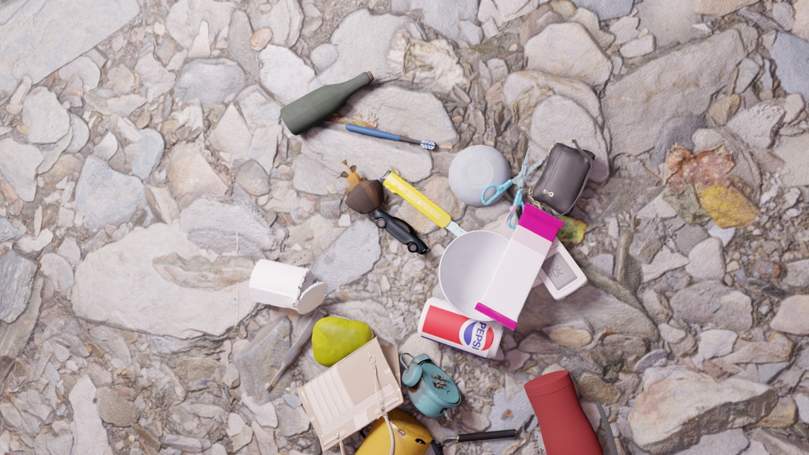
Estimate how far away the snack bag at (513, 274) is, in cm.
91.1
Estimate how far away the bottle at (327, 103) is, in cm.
102.3
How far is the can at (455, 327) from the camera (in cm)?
95.8
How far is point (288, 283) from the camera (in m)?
0.974
